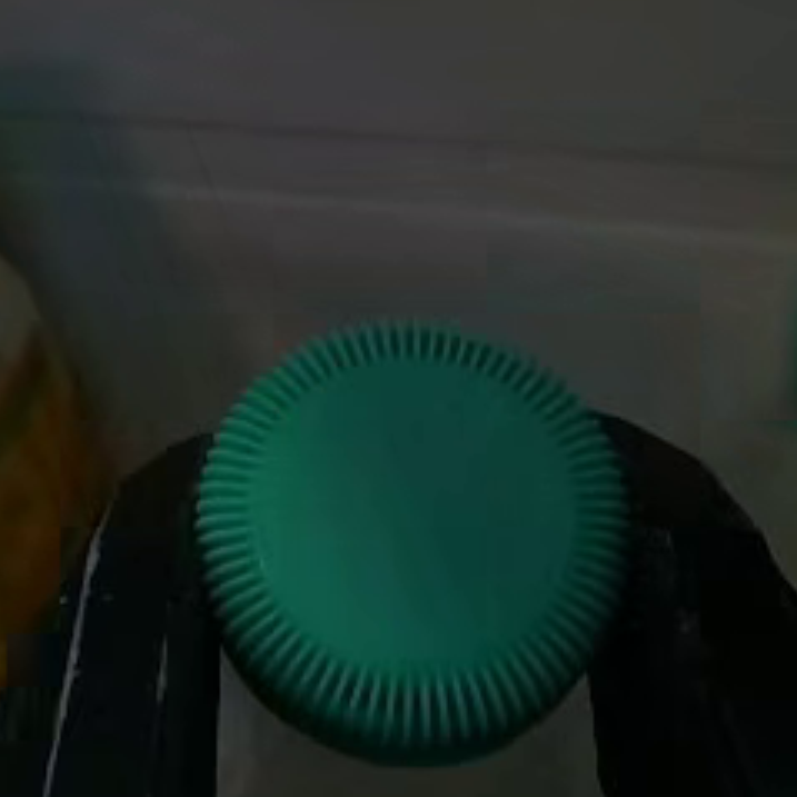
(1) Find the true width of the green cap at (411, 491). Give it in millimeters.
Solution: 27
